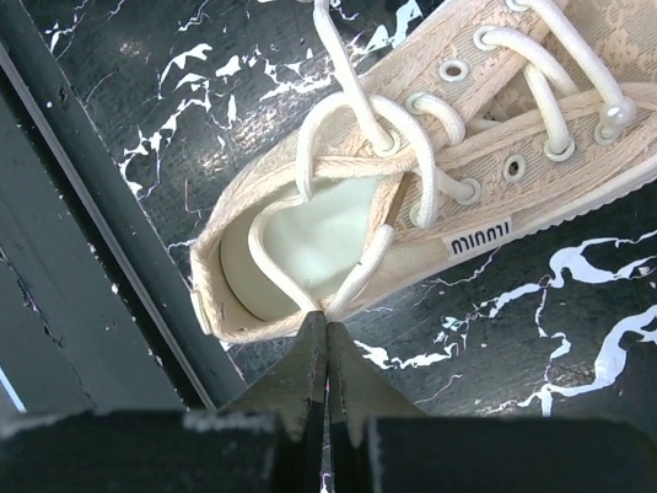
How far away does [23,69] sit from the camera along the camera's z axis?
0.935 ft

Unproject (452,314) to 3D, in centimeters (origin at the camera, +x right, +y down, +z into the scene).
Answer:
(5.9, 3.2, 22.7)

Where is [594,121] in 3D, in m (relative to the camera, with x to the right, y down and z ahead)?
(0.082, -0.039, 0.149)

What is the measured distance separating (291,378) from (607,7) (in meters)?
0.16

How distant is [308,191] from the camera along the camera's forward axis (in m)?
0.16

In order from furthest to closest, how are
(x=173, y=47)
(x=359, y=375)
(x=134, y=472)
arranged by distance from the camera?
(x=173, y=47) > (x=359, y=375) > (x=134, y=472)

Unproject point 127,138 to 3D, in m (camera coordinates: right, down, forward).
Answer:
(-0.111, -0.059, 0.268)

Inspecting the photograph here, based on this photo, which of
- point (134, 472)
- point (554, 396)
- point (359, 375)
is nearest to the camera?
point (134, 472)

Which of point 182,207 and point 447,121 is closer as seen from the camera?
point 447,121

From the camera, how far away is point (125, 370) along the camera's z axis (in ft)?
0.95

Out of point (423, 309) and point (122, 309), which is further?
point (122, 309)

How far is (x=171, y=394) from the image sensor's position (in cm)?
28.4

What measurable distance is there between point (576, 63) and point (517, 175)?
1.46 inches

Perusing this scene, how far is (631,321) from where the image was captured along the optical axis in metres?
0.20

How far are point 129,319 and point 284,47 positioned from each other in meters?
0.18

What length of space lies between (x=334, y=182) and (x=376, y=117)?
30mm

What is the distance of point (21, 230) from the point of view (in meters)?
0.30

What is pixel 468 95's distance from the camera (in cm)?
14.7

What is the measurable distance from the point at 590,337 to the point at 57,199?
0.976 ft

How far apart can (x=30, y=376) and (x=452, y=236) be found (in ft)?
0.99

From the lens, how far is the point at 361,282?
0.14m

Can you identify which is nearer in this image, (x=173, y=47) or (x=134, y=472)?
(x=134, y=472)

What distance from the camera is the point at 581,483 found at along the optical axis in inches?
1.19
